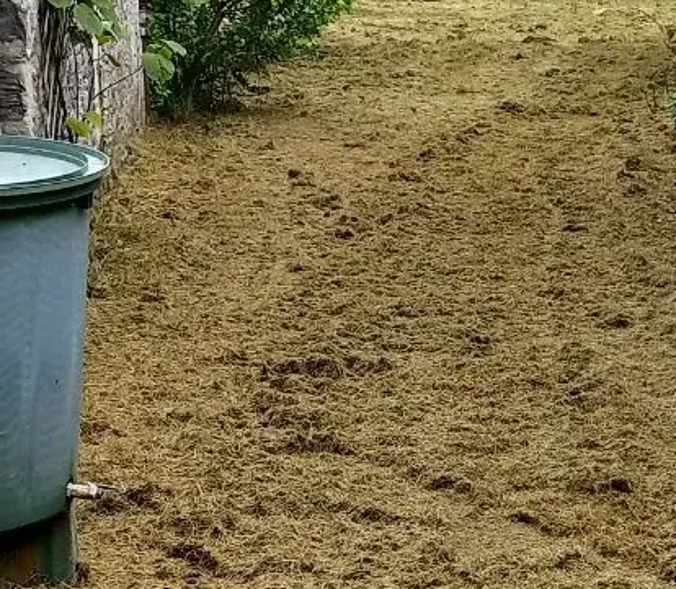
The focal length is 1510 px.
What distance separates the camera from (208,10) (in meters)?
11.0

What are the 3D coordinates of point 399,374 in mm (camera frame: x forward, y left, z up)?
(6154, -249, -325)

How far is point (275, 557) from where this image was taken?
4.33 metres

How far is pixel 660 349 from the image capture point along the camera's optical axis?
6.43 m

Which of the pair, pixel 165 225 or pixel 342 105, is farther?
pixel 342 105

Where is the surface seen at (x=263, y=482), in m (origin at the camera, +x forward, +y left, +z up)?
(4.95, 0.24, -0.61)

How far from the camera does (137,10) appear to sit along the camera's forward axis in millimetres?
10515

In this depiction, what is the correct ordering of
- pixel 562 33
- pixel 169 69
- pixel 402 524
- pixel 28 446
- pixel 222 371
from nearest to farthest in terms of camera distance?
pixel 28 446 < pixel 402 524 < pixel 222 371 < pixel 169 69 < pixel 562 33

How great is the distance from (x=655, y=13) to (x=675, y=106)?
18.6 ft

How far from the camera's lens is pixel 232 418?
5.59 m

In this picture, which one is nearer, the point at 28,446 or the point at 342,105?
the point at 28,446

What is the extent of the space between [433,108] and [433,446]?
252 inches

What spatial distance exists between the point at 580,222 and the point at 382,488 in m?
4.00

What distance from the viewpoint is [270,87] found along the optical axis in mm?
12342

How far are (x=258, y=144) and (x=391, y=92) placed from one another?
6.16 ft

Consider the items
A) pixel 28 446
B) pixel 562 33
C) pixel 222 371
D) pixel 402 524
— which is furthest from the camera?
pixel 562 33

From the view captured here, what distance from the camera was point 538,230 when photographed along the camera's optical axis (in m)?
8.42

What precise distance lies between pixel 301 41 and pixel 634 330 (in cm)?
545

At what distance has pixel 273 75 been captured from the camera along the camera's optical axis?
1282 centimetres

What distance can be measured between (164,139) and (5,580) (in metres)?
6.62

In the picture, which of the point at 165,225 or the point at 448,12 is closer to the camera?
the point at 165,225

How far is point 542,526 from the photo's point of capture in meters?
4.55

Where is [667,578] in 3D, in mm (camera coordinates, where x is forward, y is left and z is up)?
(4149, -924, -797)
